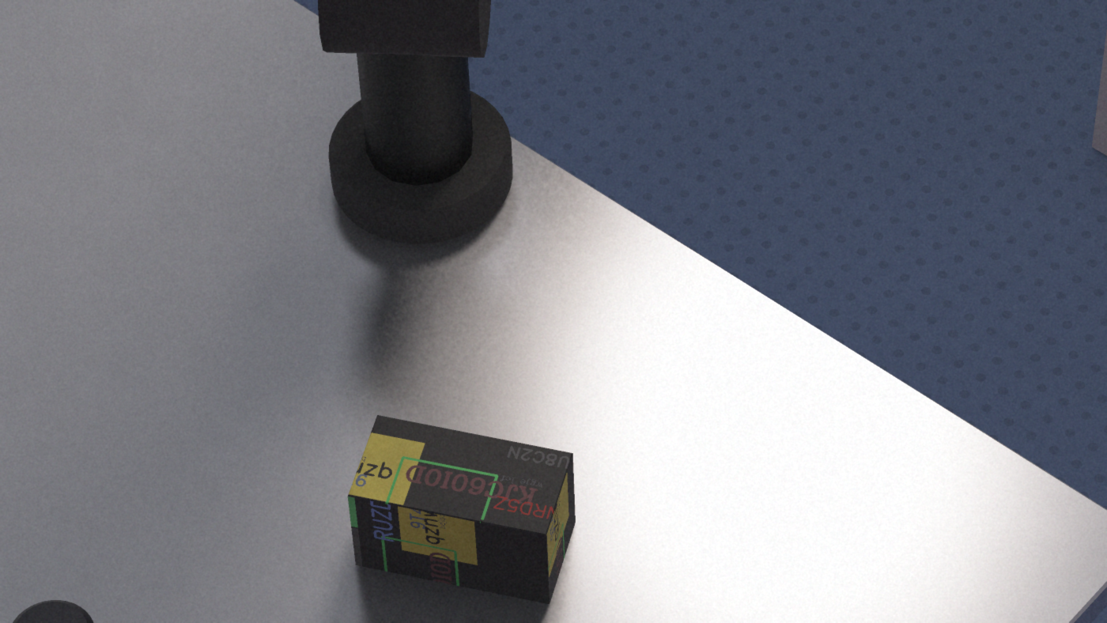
Prompt: how about the box @ (462,508), is it farther than 3 meters from the camera
Return a boolean.
Response: False

Prompt: Need depth of the spot at pixel (843,74) from the camera.
Response: About 3.94 meters

Prompt: camera to the spot at pixel (545,542) distance pls
Response: About 2.37 meters

Prompt: Depth of the spot at pixel (659,401) from the viewer?
Response: About 2.52 meters

Prompt: From the camera, how far is the spot at pixel (553,298)?
Response: About 2.58 meters

Prompt: Distance of the spot at pixel (368,223) from the lens?
Response: About 2.61 meters

Prompt: nearer the camera? the spot at pixel (78,13) or the spot at pixel (450,529)
Response: The spot at pixel (450,529)

Prompt: Can you estimate how far the spot at pixel (78,13) is from the box @ (462,508)?
Response: About 0.59 meters

